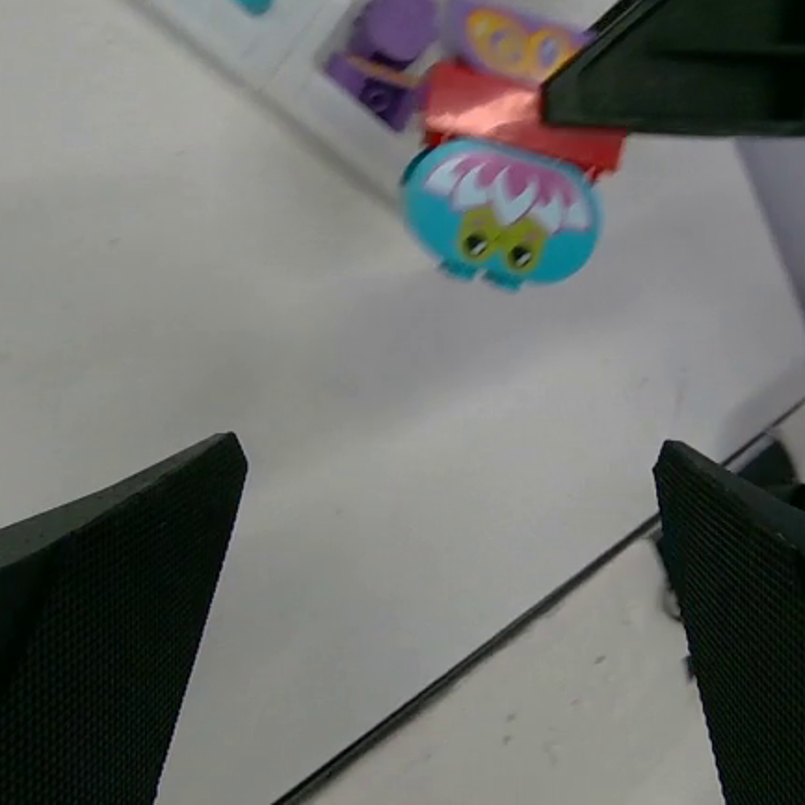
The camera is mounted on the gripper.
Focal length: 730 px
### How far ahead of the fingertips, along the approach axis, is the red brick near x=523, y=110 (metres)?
0.116

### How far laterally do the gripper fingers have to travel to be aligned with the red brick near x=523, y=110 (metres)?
0.019 to the right

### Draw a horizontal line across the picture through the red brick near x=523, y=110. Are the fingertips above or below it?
below

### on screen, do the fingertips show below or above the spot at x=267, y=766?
above

